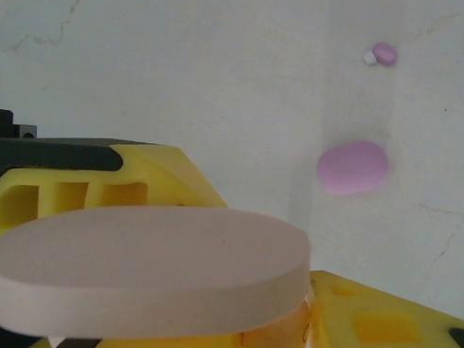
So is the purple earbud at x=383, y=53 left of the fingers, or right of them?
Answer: right
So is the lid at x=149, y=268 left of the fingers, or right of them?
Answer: left
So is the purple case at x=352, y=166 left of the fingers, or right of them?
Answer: right
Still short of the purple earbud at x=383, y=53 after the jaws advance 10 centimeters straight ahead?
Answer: yes
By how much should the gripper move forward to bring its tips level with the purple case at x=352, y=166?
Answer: around 20.3 centimeters
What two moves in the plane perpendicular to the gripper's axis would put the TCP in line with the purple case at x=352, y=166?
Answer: right 6.4 centimeters, down 7.5 centimeters
